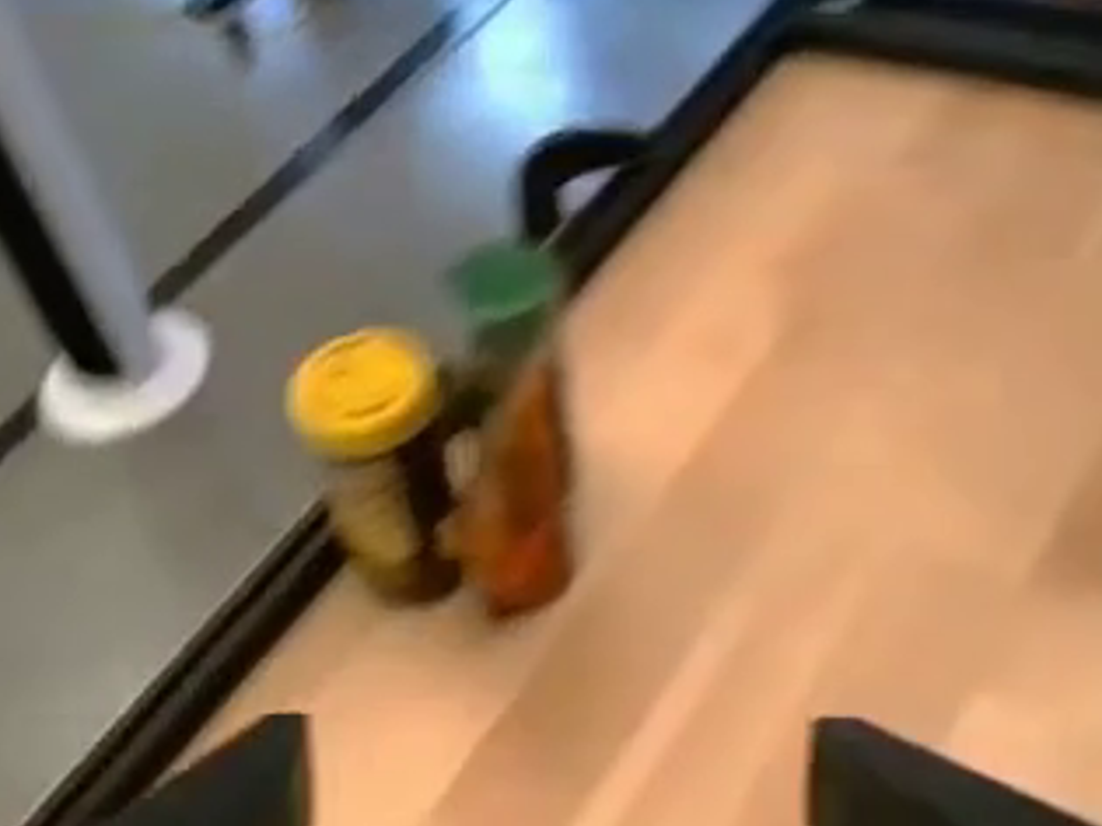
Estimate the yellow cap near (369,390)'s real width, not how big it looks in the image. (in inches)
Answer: Maybe 2.2 inches.
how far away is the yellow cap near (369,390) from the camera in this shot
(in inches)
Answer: Depth: 15.4 inches.
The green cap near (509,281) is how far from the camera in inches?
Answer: The camera is 16.2 inches from the green cap near (509,281).
